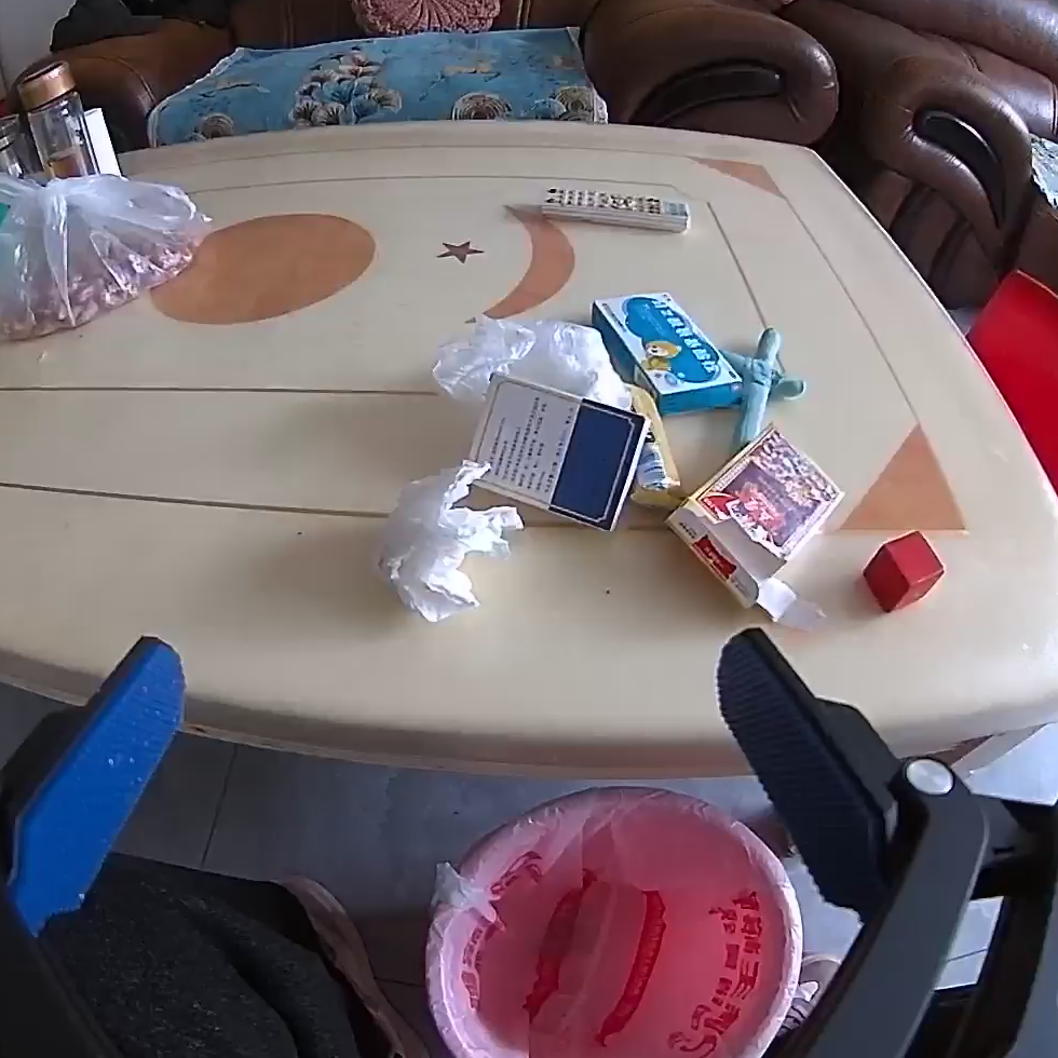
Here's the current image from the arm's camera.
The blue-and-white box at <565, 455> length, in millimetres? Roughly is fine. Answer in a sentence.
=> Based on the photo, the length of the blue-and-white box at <565, 455> is estimated at 86 millimetres.
Which object lies further away from the lens, the remote or the crumpled white tissue? Answer in a sentence.
=> From the camera's viewpoint, the farther of the remote and the crumpled white tissue is the remote.
Which is the more distant of the blue medicine box at <667, 352> and the cream table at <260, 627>? Answer in a sentence.
=> Seen from the camera, of the blue medicine box at <667, 352> and the cream table the further one is the blue medicine box.
For this image, determine the depth of the small red cube. Give it in millimetres. Roughly is fine. Answer in a sentence.
=> Relative to the camera, the small red cube sits at a depth of 279 millimetres.
What is the distance between the camera and the pink-lined bin, in millimetres? Roughly is fine. Answer in a sentence.
=> In camera coordinates, the pink-lined bin has a depth of 523 millimetres.
